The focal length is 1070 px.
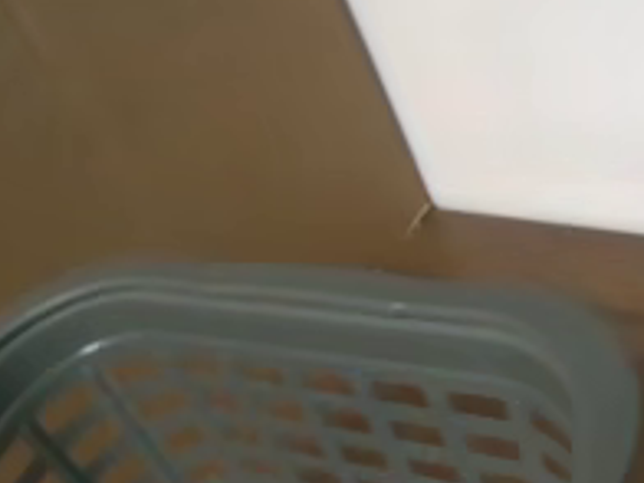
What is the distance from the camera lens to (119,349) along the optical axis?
0.487 m

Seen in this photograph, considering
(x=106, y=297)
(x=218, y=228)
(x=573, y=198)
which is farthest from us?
(x=573, y=198)

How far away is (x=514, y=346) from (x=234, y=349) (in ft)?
0.457

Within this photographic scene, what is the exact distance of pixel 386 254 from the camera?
0.882 metres

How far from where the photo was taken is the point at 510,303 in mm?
362

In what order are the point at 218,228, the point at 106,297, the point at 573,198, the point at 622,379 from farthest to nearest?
the point at 573,198 → the point at 218,228 → the point at 106,297 → the point at 622,379

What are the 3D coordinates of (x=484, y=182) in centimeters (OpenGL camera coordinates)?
(13.3, 4.7, -86.0)

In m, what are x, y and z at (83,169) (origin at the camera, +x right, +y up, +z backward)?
(-0.137, 0.041, -0.661)

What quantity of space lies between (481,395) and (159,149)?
349mm

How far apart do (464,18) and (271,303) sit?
1.282ft

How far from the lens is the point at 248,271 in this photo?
44.4cm

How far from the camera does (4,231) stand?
2.057 feet

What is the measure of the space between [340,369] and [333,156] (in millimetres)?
417

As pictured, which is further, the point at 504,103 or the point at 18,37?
the point at 504,103

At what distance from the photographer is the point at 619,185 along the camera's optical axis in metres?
0.766

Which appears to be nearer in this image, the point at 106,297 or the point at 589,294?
the point at 106,297

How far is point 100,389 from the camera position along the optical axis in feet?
1.620

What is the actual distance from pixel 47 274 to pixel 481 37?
0.333 metres

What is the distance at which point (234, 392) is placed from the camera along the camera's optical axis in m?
0.476

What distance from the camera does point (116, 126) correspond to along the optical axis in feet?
2.217

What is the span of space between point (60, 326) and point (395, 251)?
44.9cm

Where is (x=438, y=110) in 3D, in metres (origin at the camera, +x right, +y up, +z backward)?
(0.092, 0.101, -0.835)

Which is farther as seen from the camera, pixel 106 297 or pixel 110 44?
pixel 110 44
